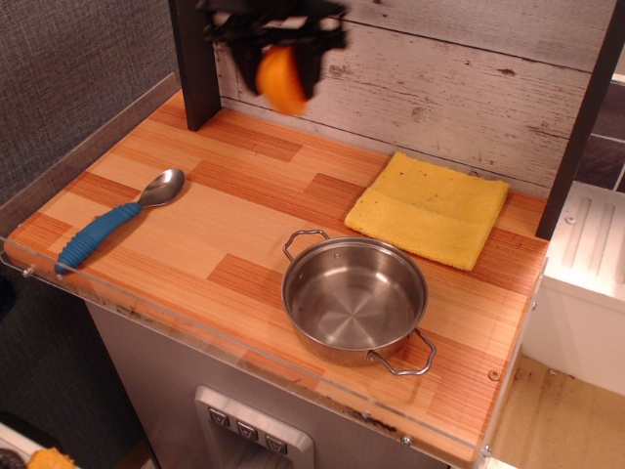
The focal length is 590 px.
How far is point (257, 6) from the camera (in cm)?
38.2
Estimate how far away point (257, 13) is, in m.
0.39
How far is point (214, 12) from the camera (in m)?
0.41
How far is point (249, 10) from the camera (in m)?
0.39
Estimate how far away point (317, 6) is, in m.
0.38
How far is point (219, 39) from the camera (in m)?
0.42
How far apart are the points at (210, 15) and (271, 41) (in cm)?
4.6
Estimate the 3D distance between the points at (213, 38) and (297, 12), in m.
0.07
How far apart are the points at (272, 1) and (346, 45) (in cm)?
5.6
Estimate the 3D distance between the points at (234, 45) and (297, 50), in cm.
4.5
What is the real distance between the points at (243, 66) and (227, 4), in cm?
4.3
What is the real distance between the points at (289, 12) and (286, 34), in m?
0.02
